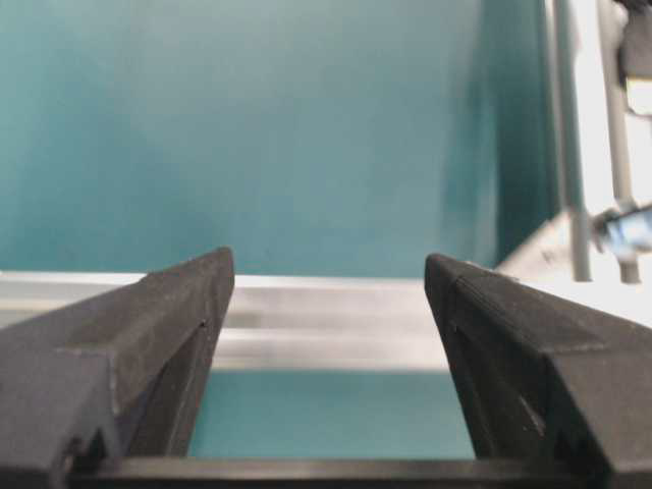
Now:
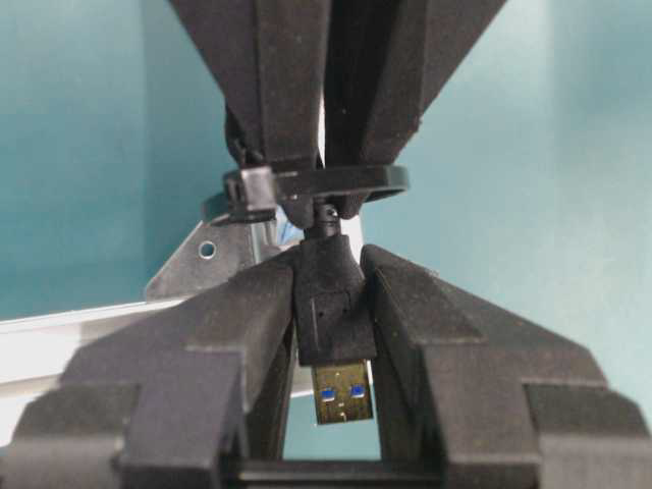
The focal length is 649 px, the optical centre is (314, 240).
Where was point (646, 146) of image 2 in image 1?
out of view
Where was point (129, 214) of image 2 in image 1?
[462, 235]
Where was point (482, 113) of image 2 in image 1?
out of view
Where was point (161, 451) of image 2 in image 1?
on the gripper
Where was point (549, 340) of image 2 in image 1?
on the gripper
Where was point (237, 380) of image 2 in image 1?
on the gripper
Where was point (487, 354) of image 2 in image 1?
on the gripper
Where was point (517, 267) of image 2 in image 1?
out of view
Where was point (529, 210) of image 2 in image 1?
out of view
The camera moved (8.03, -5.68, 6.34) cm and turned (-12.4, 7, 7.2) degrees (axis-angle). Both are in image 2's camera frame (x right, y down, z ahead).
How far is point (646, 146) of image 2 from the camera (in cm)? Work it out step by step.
In image 1: out of view, so can't triangulate
Depth ≈ 22.7 cm
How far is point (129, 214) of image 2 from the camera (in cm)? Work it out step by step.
In image 1: (462, 235)
Lens distortion: small
Corrected for the turn = (462, 235) rotated by (12.4, -7, -7.2) degrees = (373, 80)
Parallax in x = 373 - 129 = 244 px
Pixels from centre = 373 - 314 = 59 px
Depth = (focal length · move right - pixels from centre · move ahead) / parallax = (649 · 8.03 - 59 · 6.34) / 244 = (5211.47 - 374.06) / 244 = 4837.41 / 244 = 19.8 cm
